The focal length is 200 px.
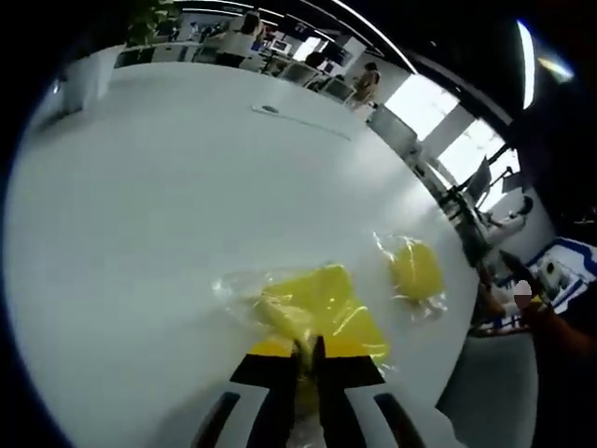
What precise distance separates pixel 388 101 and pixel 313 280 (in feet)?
18.286

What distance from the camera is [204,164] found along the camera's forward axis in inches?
7.05

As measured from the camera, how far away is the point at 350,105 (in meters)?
2.644

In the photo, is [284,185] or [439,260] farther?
[439,260]

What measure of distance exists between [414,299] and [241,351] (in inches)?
8.55

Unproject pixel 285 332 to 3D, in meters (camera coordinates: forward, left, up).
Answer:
(0.097, 0.012, -0.049)

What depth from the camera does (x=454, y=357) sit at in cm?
21.4

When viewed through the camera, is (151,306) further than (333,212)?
No

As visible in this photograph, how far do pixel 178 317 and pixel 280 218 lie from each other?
5.06 inches

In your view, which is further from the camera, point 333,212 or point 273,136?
point 273,136

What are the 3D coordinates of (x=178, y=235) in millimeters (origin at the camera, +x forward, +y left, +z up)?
(127, 99, 4)

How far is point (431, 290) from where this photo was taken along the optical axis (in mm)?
209

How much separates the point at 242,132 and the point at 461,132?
4676 millimetres

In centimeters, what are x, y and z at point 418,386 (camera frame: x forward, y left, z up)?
(15.2, -12.5, -16.6)

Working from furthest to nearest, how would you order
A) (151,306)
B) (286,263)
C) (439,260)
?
(439,260) → (286,263) → (151,306)

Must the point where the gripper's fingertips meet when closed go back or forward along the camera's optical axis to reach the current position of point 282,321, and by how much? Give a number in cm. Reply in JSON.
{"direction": "back", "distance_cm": 2.4}

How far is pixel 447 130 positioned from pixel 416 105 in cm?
99.7

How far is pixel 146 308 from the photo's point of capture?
88mm

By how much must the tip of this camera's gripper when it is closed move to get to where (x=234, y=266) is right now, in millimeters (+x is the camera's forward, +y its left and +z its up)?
(15, 53, 32)

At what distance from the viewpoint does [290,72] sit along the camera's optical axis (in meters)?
1.604

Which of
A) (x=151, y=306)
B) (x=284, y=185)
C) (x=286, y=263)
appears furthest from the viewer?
(x=284, y=185)

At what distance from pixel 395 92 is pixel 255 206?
5.562 metres

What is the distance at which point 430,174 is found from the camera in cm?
177.7

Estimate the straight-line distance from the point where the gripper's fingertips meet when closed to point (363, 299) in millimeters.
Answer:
86

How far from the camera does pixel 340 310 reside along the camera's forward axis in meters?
0.116

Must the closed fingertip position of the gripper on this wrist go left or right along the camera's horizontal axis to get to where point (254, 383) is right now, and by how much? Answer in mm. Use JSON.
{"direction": "left", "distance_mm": 18}

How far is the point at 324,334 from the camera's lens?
9.9 centimetres
